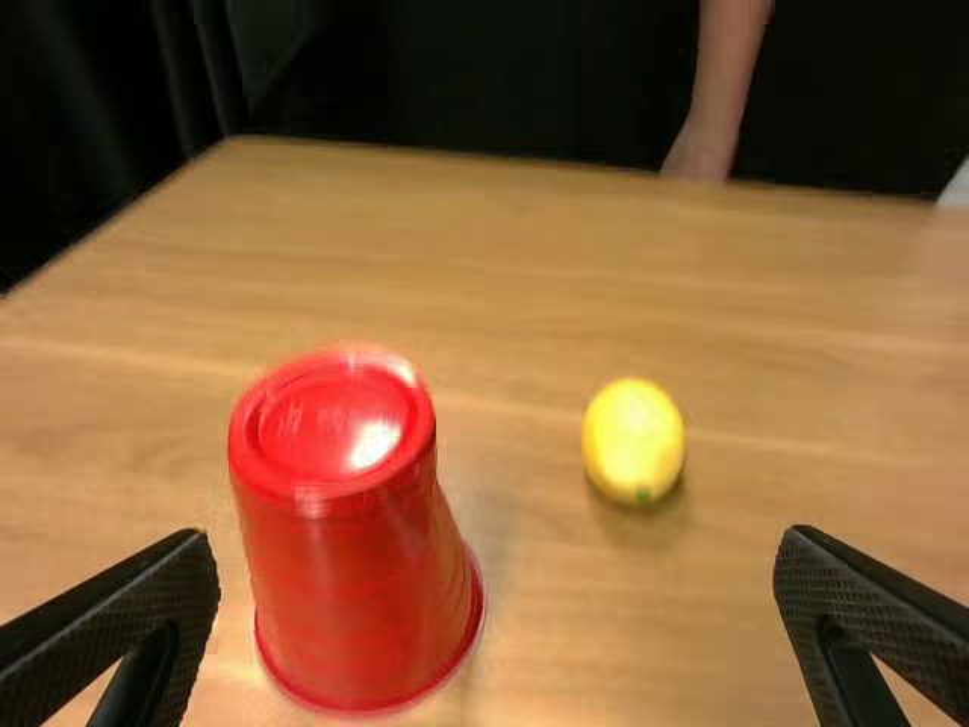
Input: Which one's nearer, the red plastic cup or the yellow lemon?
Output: red plastic cup
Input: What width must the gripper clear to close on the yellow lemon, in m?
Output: 0.046
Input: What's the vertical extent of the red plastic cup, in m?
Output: 0.112
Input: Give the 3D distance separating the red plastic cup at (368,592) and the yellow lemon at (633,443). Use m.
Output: 0.137
